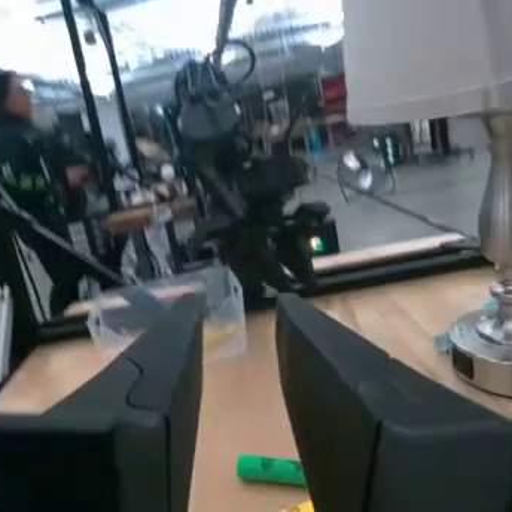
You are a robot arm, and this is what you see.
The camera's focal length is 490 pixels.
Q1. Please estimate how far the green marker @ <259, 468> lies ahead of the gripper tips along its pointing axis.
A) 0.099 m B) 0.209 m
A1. B

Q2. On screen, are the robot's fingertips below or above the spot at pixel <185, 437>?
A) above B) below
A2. A

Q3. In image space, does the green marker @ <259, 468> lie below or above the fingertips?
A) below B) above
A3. A

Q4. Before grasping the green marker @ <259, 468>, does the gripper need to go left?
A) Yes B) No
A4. B

